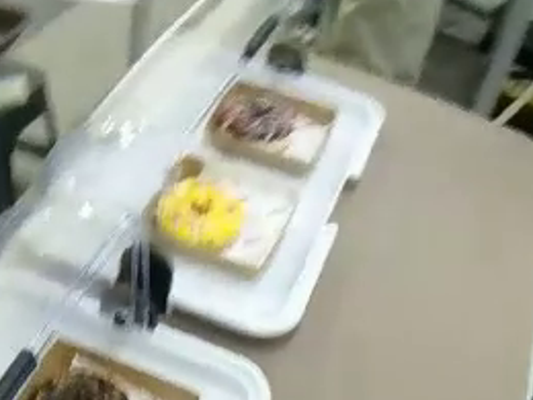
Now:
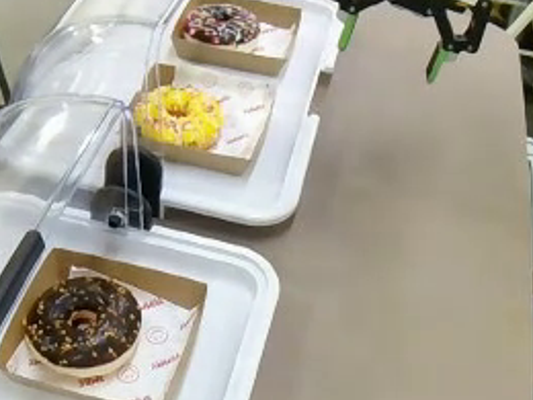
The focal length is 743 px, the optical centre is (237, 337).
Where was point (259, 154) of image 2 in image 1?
[272, 261]
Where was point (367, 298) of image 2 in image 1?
out of view
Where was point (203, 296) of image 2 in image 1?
out of view
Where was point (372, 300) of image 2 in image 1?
out of view
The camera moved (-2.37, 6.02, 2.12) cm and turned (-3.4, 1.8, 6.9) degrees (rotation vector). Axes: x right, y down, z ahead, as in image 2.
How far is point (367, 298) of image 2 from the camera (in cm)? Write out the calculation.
In image 1: out of view, so can't triangulate
Depth: about 67.4 cm
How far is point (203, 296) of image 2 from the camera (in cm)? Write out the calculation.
In image 1: out of view, so can't triangulate
Depth: about 62.6 cm
